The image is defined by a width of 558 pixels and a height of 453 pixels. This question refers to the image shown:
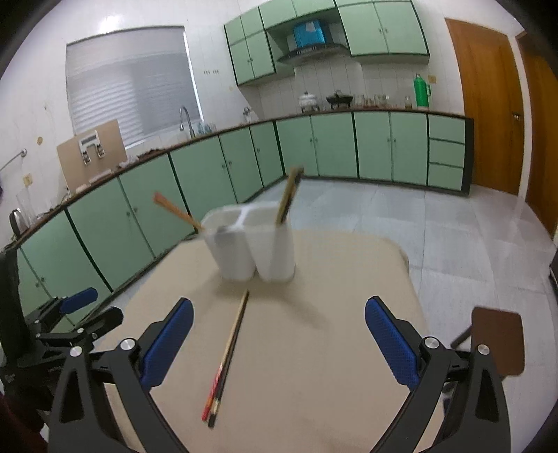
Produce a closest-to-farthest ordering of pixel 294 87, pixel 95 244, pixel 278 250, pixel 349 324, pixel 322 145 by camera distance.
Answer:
pixel 349 324, pixel 278 250, pixel 95 244, pixel 322 145, pixel 294 87

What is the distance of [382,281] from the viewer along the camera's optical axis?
32.9 centimetres

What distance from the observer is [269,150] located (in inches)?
90.25

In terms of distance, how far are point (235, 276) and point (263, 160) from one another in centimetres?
205.8

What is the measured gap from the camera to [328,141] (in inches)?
81.00

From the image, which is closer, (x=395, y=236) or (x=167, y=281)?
(x=167, y=281)

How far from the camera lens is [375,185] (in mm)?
1982

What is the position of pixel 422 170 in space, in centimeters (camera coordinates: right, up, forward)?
(135.4, 63.0, 162.3)

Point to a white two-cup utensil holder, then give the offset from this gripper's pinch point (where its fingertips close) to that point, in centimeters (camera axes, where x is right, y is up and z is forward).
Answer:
(253, 248), offset (-4.3, 1.8, 21.6)

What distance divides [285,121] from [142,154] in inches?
61.89

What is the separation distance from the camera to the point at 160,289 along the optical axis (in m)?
0.419

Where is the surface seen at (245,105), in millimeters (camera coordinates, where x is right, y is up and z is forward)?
(-457, 1826, 2521)

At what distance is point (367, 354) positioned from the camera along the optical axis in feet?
0.747

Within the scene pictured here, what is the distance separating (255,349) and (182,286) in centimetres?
23.3

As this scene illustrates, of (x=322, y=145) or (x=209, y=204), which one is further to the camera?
(x=322, y=145)

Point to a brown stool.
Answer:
[496,343]

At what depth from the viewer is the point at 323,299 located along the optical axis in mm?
326

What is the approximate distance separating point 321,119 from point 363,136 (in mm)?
470

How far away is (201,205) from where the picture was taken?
5.622ft
